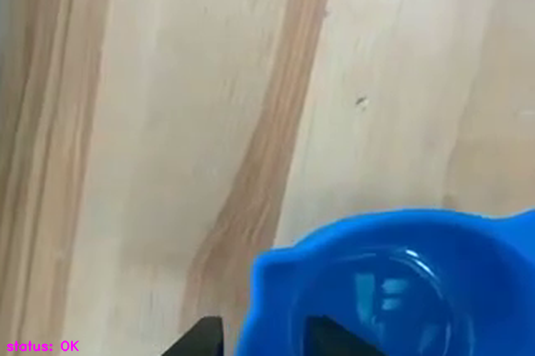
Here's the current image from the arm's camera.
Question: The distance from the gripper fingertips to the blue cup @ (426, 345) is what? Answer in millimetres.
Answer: About 61 mm straight-line.

